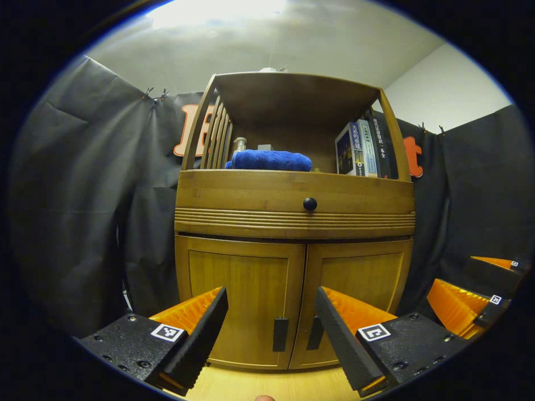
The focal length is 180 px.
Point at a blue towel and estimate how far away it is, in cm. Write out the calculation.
Position in the image: (270, 159)
Endpoints: (232, 159), (311, 161)
Size in the image = sqrt((311 - 232)**2 + (161 - 159)**2) = 79 px
Real size ~ 17.2 cm
Depth = focal length * real size / size in the image = 180 * 17.2 / 79 = 39.2 cm
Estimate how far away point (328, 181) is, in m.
0.331
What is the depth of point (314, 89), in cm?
47.8
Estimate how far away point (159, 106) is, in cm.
69.2
